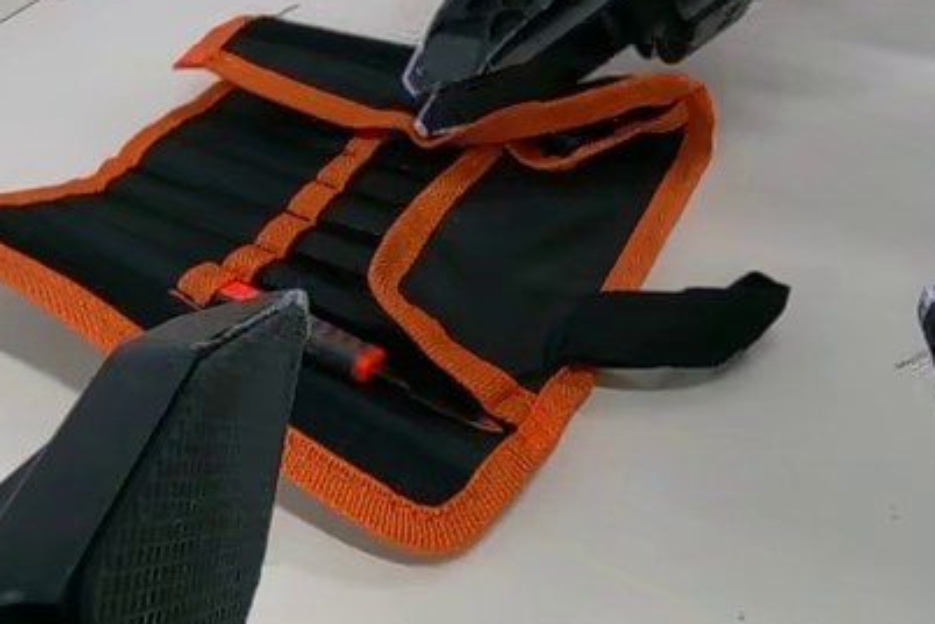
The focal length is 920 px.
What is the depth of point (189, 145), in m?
0.280
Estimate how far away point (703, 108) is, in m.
0.277
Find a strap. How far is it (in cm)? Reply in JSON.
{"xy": [696, 329], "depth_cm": 21.6}
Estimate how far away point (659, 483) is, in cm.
19.1
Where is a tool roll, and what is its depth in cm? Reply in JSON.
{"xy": [484, 252], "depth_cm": 24.0}
